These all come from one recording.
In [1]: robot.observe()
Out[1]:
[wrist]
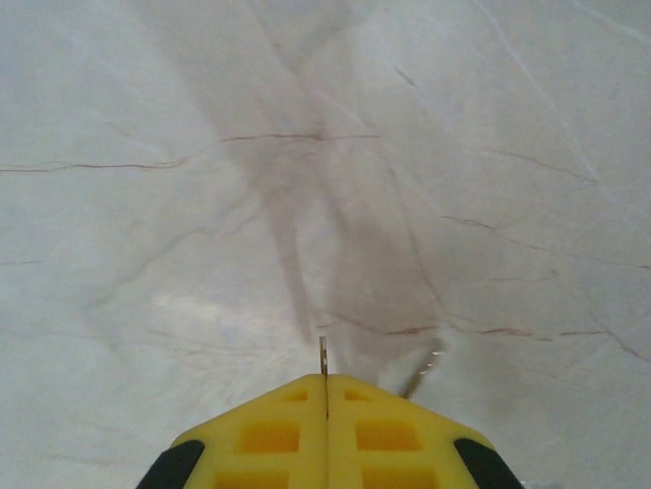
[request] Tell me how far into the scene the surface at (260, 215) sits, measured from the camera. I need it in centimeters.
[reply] 10.2
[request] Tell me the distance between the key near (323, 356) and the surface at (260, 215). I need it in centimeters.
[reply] 4.1
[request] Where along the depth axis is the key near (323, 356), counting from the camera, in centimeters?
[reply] 10.8
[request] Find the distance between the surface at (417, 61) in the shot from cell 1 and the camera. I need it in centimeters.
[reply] 8.6
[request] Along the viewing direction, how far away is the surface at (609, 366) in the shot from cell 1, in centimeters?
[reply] 9.6
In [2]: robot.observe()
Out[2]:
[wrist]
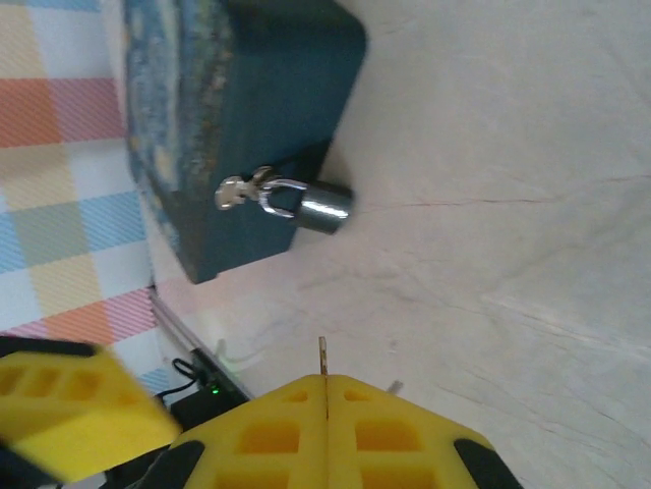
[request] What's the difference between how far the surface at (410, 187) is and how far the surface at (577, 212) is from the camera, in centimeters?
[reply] 5.6
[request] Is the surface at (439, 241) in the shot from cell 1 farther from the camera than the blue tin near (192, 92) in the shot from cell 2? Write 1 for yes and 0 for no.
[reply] 0
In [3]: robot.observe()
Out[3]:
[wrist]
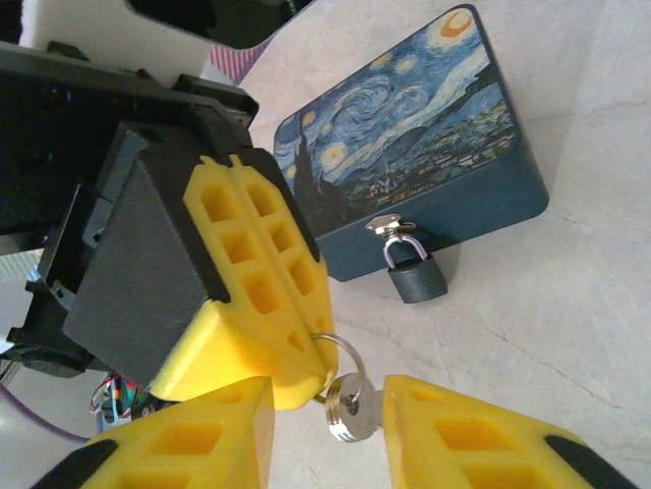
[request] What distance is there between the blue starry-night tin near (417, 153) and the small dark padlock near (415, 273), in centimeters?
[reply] 7.7
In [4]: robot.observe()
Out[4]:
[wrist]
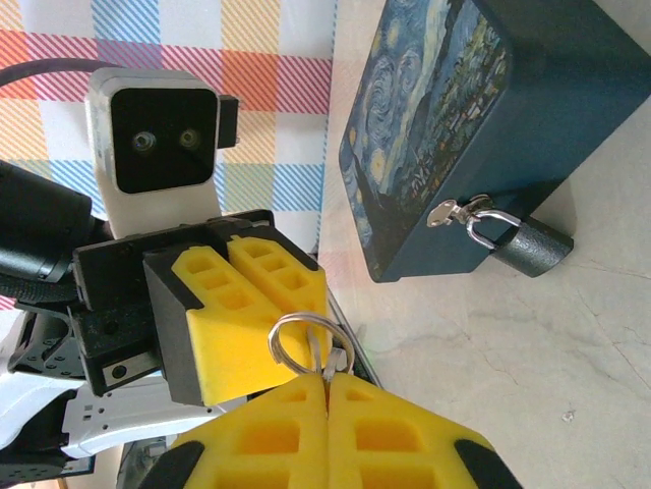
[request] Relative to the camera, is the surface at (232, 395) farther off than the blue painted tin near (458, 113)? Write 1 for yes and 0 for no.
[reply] 0
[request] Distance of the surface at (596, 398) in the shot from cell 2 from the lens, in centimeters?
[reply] 15.1
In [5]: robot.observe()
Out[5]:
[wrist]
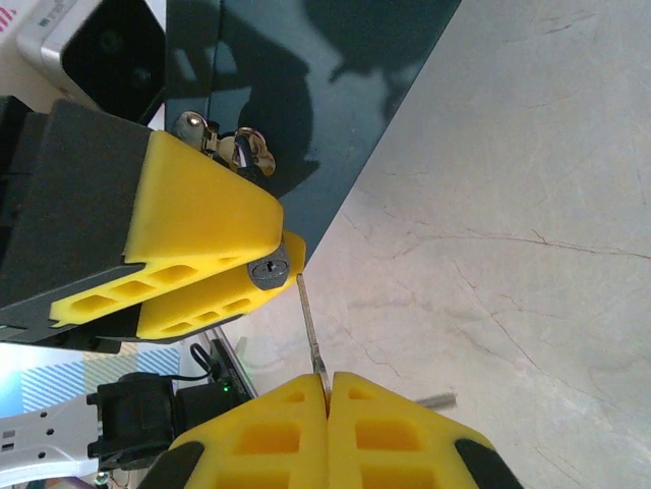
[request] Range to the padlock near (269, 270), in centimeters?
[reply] 12.7
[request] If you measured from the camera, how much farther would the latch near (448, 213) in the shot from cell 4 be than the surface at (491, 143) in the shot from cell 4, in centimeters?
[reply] 4.0
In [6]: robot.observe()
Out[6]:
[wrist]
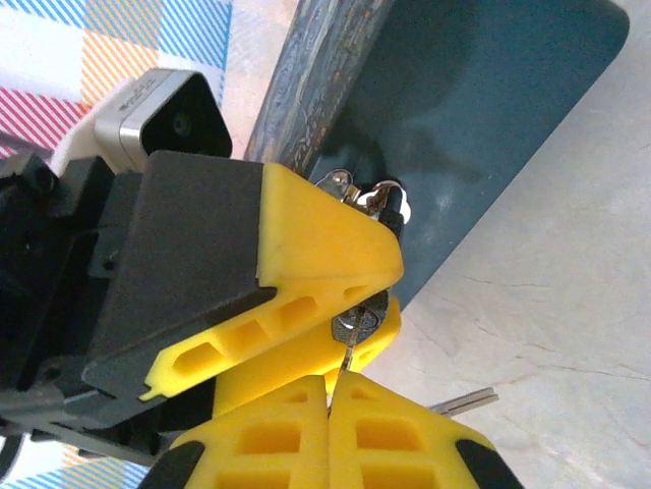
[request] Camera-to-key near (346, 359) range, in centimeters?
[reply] 11.0
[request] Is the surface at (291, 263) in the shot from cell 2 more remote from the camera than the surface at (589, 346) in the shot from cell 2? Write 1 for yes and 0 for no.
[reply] 1
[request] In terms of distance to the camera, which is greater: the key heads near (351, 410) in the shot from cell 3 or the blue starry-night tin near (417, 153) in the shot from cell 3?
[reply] blue starry-night tin
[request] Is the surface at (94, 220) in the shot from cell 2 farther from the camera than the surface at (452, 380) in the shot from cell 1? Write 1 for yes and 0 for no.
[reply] 1
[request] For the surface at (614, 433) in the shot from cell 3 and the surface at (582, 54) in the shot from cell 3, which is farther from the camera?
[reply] surface at (582, 54) in the shot from cell 3
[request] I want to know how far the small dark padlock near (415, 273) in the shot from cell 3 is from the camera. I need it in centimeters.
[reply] 25.9
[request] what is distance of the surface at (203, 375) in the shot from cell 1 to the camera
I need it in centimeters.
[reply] 11.9
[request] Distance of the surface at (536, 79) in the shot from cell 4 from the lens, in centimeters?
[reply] 14.7
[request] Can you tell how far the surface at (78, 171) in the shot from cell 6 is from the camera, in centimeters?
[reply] 10.4
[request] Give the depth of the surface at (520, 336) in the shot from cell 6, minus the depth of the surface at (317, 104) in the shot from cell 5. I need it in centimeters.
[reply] 5.7
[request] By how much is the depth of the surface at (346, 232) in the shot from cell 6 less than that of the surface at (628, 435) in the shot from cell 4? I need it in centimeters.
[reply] 8.8
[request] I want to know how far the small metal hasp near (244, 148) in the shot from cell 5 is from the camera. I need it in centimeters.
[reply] 12.8
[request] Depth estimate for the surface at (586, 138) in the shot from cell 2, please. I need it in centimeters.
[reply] 13.2
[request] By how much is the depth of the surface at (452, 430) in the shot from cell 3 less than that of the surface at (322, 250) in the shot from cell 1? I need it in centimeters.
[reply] 3.1
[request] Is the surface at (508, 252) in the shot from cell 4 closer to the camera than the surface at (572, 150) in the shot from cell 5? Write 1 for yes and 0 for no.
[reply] 0
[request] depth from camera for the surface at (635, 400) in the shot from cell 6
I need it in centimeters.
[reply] 14.0
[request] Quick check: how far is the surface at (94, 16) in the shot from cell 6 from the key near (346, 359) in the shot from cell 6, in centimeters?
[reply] 56.0
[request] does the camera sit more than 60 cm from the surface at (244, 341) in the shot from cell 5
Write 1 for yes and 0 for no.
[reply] 0
